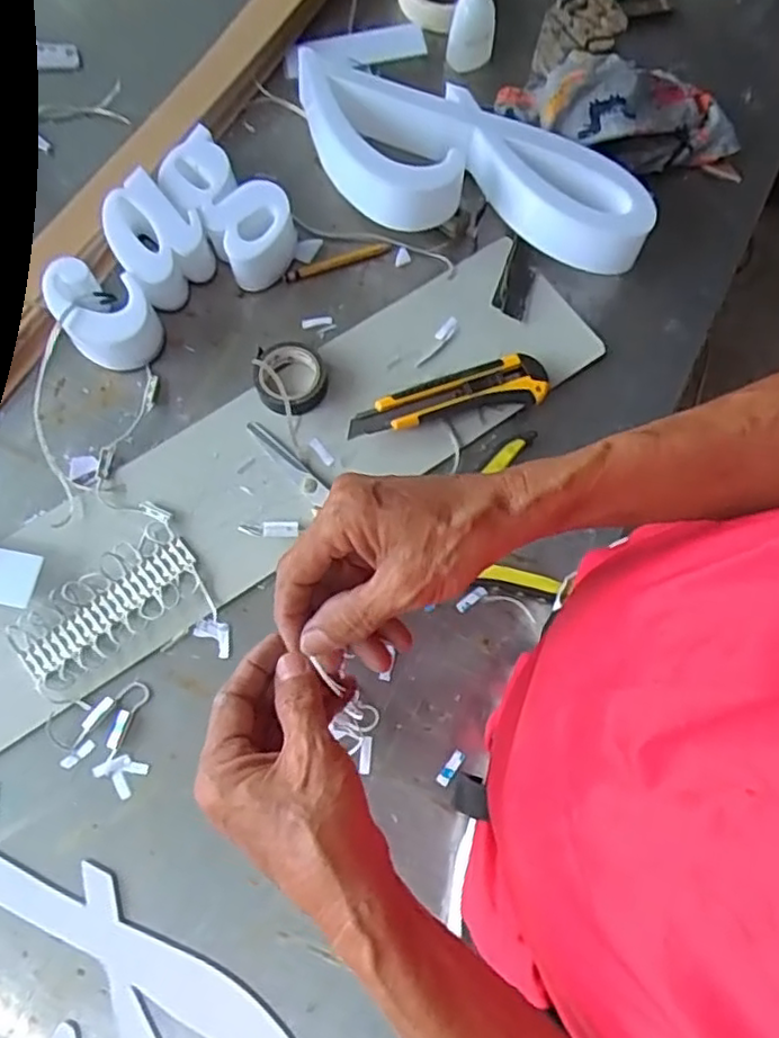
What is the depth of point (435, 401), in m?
0.562
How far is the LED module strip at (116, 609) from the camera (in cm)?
52.7
